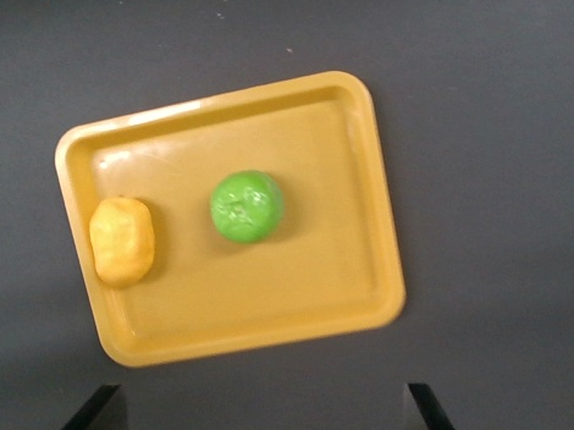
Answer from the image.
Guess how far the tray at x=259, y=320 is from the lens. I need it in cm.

about 50.7 centimeters

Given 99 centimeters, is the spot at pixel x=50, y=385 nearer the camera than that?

yep

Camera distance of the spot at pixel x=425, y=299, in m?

about 0.499 meters

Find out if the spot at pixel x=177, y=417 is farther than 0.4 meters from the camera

yep

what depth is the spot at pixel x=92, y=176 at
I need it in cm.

about 50.0 centimeters

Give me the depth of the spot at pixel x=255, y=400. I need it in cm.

about 51.7 centimeters

